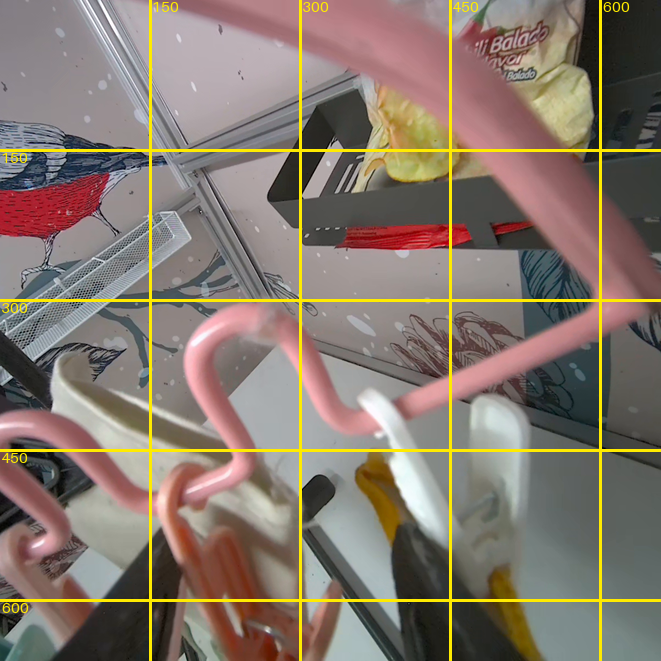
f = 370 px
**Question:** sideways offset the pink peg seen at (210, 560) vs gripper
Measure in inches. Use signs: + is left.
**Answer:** 0.7

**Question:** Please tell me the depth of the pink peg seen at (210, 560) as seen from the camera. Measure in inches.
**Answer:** 3.5

